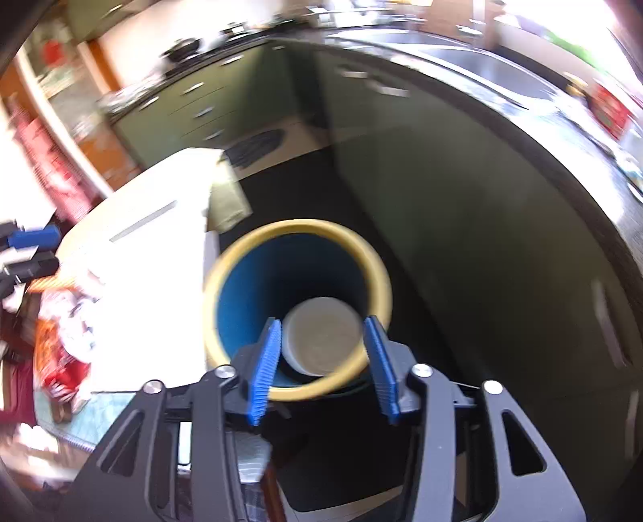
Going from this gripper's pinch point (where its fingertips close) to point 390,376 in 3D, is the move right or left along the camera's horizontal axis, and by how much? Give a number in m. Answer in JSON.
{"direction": "right", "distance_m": 0.023}

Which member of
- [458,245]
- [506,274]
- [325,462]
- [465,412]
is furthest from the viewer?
[325,462]

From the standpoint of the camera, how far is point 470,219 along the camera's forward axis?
0.404 metres

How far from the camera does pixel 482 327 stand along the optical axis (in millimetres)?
478

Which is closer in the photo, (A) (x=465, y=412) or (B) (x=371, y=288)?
(A) (x=465, y=412)

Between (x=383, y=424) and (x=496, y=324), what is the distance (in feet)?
1.702

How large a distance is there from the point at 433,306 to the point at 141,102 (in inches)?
82.88

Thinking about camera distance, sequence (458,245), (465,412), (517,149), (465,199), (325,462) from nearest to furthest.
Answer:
(465,412) → (517,149) → (465,199) → (458,245) → (325,462)

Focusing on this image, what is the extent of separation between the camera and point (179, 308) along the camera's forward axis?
0.255 metres

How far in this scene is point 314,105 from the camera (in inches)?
42.24

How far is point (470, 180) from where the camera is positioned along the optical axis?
35.8 cm

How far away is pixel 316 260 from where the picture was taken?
364 millimetres

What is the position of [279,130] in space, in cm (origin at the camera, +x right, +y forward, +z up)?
(-32.3, 175.2, 107.8)

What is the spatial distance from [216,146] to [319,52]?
135.3cm

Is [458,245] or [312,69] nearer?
[458,245]

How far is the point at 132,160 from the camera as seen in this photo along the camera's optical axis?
4.522 ft

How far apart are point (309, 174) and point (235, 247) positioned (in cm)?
112.9

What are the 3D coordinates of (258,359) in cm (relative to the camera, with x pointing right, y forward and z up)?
(-2.3, 8.7, -3.6)

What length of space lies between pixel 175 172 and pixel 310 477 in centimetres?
99.7

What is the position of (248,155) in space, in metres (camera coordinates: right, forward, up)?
(-0.519, 1.648, 0.805)

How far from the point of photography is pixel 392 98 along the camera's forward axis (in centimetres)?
45.3

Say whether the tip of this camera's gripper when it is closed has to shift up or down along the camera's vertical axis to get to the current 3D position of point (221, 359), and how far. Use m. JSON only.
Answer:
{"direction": "down", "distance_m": 0.072}

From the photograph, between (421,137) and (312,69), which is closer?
(421,137)

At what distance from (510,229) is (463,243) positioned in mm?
152

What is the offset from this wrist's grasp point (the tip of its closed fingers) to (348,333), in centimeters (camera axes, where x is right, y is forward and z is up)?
(4.5, 25.7, -7.4)

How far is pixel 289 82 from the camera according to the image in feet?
4.424

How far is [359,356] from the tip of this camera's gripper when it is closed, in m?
0.122
